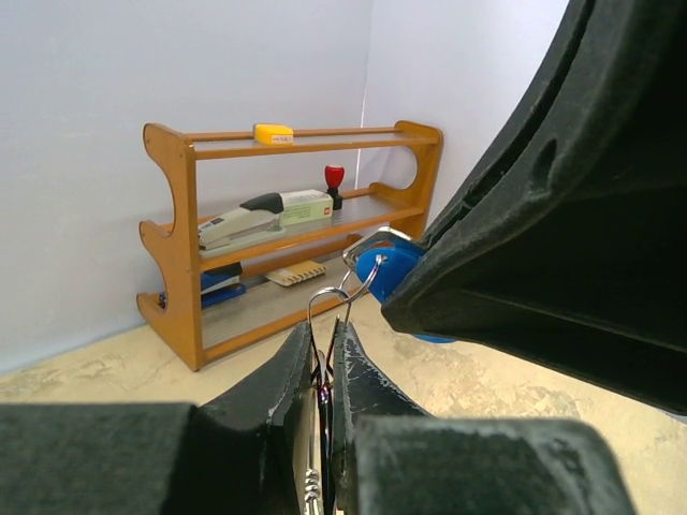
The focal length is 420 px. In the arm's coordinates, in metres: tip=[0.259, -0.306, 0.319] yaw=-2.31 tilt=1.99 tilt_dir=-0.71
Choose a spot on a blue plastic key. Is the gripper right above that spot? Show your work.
Blue plastic key: pixel (386, 270)
Where the gripper would land: below the picture
Error right in the picture ≈ 0.017 m
Error up in the picture ≈ -0.020 m, after correcting for the viewing angle (in raw pixels, the point is above the landing spot)
Picture right, in the arm's axes = (cos(yaw), sin(yaw)) = (cos(-2.31), sin(-2.31)) = (-0.674, -0.739)
Picture up, in the arm's axes = (-sin(yaw), cos(yaw)) = (0.739, -0.674)
Move = error right × picture right + error up × picture up = 0.017 × (-0.674, -0.739) + (-0.020) × (0.739, -0.674) = (-0.026, 0.001) m
Target = tip + move = (0.259, -0.306) + (-0.026, 0.001) = (0.233, -0.305) m
Distance to move = √((-0.026)² + 0.001²) = 0.026 m
Lined up (within 0.02 m)? 0.026 ≥ 0.02, so no
